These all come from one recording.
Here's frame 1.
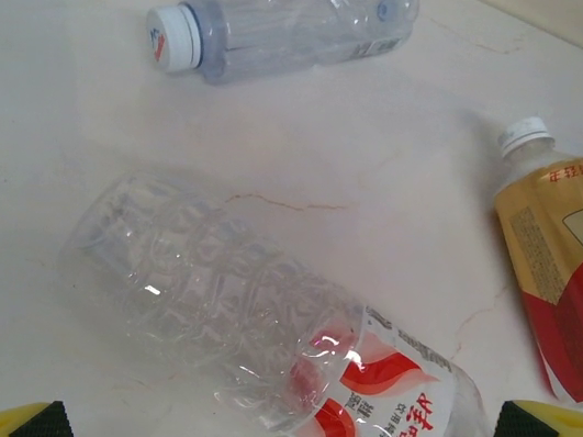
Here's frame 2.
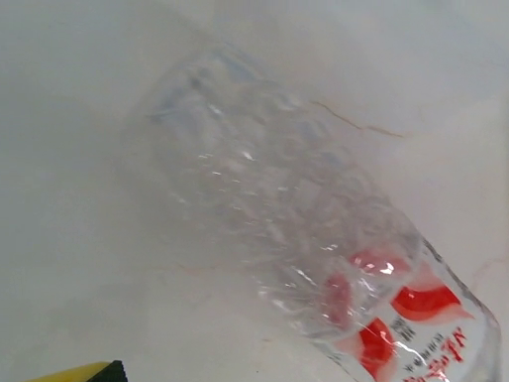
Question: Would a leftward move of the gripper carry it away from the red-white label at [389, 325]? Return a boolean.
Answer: True

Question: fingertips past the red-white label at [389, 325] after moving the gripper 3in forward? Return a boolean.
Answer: True

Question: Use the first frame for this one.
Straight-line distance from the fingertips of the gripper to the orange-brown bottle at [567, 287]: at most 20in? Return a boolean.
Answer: True

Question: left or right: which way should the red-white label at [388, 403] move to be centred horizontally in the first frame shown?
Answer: Left.

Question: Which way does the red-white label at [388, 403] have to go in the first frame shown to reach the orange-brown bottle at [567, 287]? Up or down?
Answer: Up.

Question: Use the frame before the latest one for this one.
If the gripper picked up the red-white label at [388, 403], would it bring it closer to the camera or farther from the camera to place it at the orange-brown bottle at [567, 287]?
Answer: Farther.

